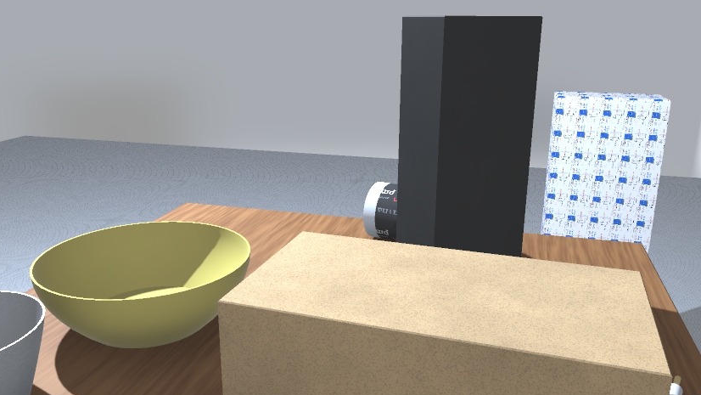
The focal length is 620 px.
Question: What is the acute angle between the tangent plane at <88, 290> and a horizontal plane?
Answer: 48°

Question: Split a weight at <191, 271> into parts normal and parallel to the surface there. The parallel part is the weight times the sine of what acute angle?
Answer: 49°

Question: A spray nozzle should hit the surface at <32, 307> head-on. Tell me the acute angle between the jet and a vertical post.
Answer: 78°

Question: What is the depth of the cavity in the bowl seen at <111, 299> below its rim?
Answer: 2.1 inches

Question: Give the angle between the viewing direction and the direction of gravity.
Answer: 74°

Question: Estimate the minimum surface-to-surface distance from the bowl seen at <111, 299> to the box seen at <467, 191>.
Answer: 5.5 inches

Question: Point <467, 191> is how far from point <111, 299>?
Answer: 11.6 inches

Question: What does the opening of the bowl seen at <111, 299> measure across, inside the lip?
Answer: 6.7 inches

